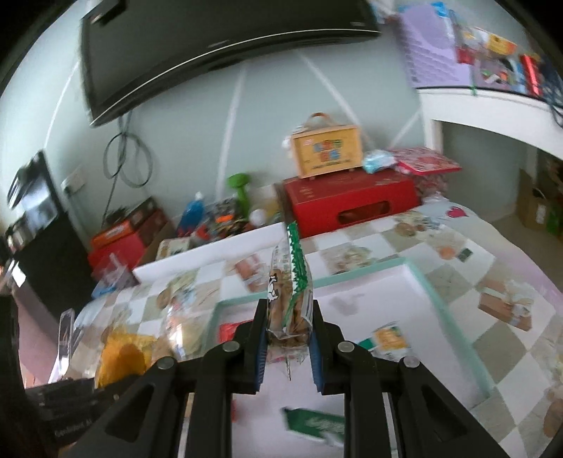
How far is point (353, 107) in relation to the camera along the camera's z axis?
582 mm

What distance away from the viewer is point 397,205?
49.4 centimetres

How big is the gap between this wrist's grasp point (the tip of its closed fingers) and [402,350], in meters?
0.139

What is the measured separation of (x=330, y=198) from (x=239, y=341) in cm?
44.9

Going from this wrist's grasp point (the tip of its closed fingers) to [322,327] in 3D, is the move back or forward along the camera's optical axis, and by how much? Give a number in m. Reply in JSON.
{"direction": "back", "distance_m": 0.040}

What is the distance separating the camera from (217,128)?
58.7 centimetres

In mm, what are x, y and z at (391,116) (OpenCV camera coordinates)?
(379, -472, 598)

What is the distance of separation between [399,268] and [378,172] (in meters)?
0.391

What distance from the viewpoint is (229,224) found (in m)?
0.621

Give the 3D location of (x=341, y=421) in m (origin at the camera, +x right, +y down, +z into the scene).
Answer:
(0.045, 0.137, 0.127)

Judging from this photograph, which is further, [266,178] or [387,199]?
[266,178]

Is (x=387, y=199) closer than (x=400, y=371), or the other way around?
(x=400, y=371)

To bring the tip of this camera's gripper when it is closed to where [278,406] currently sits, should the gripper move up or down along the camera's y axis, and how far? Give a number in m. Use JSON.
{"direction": "down", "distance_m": 0.130}

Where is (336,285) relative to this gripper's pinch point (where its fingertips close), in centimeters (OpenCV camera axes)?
(7.1, 1.5, 16.6)

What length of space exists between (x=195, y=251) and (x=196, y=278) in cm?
7.4

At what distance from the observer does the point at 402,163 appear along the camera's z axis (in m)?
0.510

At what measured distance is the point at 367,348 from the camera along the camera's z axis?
189 millimetres

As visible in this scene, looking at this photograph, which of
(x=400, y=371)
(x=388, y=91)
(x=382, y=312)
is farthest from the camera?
(x=388, y=91)

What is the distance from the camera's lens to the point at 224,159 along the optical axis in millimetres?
646

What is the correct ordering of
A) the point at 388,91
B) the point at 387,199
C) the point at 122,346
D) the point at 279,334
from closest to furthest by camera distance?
the point at 279,334
the point at 122,346
the point at 387,199
the point at 388,91

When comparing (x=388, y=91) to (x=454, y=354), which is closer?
(x=454, y=354)

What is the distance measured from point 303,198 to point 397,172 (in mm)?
300

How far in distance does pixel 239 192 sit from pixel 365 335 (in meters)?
0.564

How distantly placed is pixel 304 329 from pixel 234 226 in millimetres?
550

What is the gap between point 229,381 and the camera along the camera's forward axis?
0.206 ft

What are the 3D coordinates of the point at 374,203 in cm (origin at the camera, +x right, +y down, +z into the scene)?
(21.8, -11.1, 49.2)

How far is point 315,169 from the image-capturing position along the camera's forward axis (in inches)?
23.52
